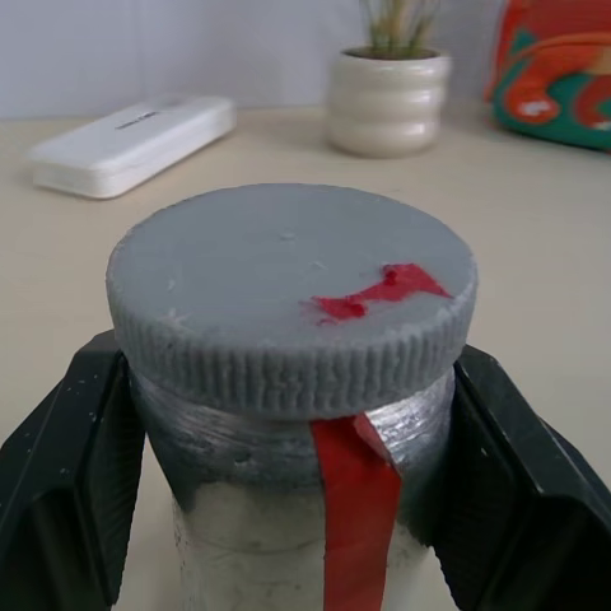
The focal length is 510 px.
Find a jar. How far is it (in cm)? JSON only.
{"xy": [257, 368], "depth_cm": 5.4}
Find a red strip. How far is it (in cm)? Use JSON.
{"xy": [362, 484], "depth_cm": 6.0}
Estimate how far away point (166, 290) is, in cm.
6.2
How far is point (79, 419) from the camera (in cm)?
6.6
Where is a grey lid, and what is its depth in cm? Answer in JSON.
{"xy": [215, 280], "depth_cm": 6.3}
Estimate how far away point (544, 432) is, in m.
0.063
